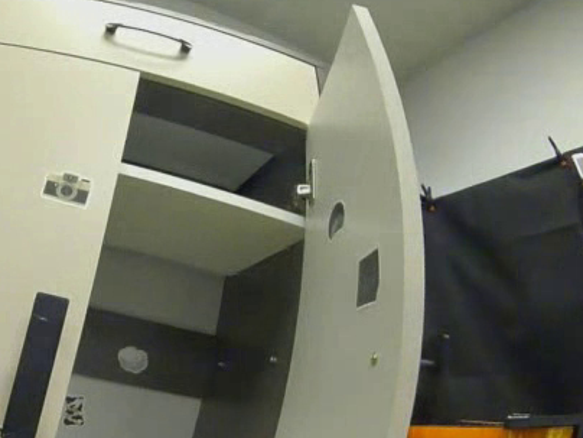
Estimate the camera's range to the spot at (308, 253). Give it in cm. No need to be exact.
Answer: It's about 54cm away.
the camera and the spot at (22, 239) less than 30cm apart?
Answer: No.
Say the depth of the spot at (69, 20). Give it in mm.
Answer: Roughly 533mm from the viewpoint.
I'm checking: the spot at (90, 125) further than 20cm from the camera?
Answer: Yes.
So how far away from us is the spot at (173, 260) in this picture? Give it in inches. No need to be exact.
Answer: Close to 30in.
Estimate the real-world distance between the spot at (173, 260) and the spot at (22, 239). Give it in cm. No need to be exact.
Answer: It comes to 37cm.
